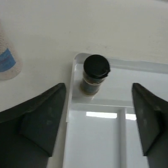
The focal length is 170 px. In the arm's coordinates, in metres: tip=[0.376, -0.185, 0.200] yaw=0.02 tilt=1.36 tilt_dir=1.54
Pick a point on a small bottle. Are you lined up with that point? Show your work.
Small bottle: pixel (94, 75)
Where the gripper would land if it went straight down: (78, 121)
Error right in the picture ≈ 0.011 m
Error up in the picture ≈ 0.050 m
Picture right, in the arm's axes = (cos(yaw), sin(yaw)) = (cos(0.02), sin(0.02)) = (1.000, 0.020)
Picture up, in the arm's axes = (-sin(yaw), cos(yaw)) = (-0.020, 1.000)
Move = error right * picture right + error up * picture up = 0.011 * (1.000, 0.020) + 0.050 * (-0.020, 1.000) = (0.010, 0.050) m
New position = tip + move = (0.376, -0.185) + (0.010, 0.050) = (0.386, -0.135) m
Distance to move = sqrt(0.010^2 + 0.050^2) = 0.051 m
Lined up (within 0.02 m)? 0.051 >= 0.02, so no
